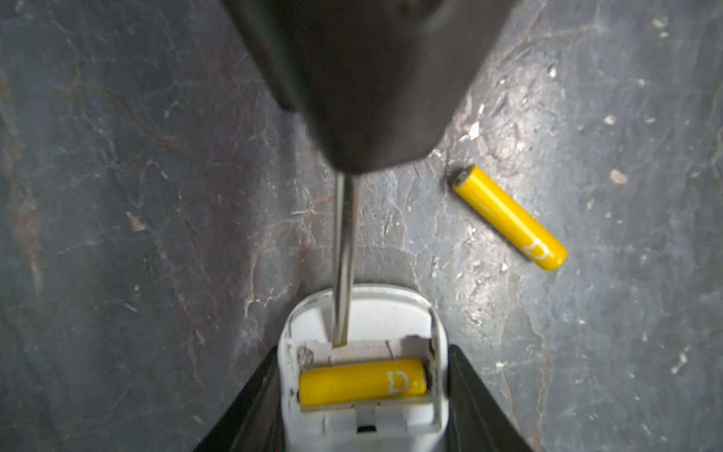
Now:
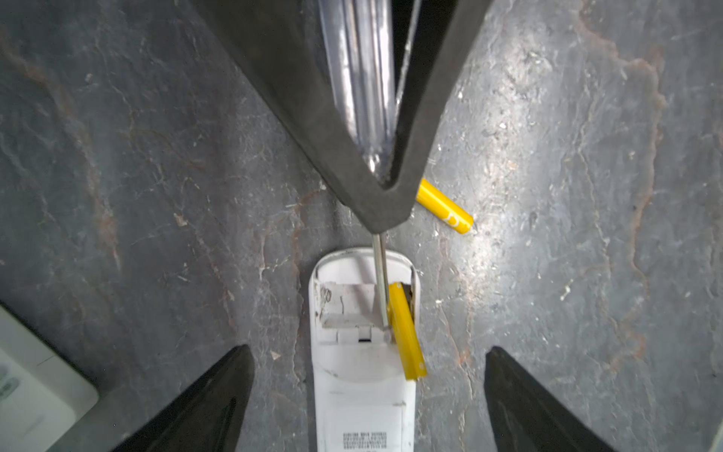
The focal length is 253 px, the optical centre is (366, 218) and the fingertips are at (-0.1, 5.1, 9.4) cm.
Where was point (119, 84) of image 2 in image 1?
[64, 20]
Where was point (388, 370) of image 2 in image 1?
out of view
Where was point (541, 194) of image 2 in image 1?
[655, 221]
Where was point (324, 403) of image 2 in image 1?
out of view
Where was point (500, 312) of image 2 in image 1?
[585, 385]
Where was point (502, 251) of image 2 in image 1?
[594, 298]
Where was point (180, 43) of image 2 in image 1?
out of view
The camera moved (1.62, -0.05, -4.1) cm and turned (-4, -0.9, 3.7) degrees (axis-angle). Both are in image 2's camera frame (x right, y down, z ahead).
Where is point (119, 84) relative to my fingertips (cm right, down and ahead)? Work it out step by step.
In image 1: (64, 20)
Lens distortion: small
Without the rotation = (64, 20) rotated by (4, 0.9, -3.7) degrees = (44, 15)
Parallax in x = 44 - 119 = -75 px
Pixels from centre = 44 - 366 = -322 px
Depth = (focal length * move right - pixels from centre * move ahead) / parallax = (253 * 1.62 - (-322) * (-4.1)) / (-75) = (409.86 - 1320.2) / (-75) = -910.34 / (-75) = 12.1 cm
Right of the camera ~ -11.8 cm
Down from the camera ~ -6.0 cm
From the fingertips = (right, down, depth) - fingertips = (-11.8, -6.0, 12.1) - (-0.1, 5.1, 9.4) = (-11.7, -11.1, 2.7) cm
Would closing now pinch that exact spot? no
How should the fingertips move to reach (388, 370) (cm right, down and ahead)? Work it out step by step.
In image 1: out of view, so can't triangulate
Depth by eye ~ 13.1 cm
Right of the camera ~ 1.2 cm
Down from the camera ~ 7.4 cm
From the fingertips = (right, down, depth) - fingertips = (1.2, 7.4, 13.1) - (-0.1, 5.1, 9.4) = (1.3, 2.3, 3.7) cm
Would closing now pinch that exact spot? no
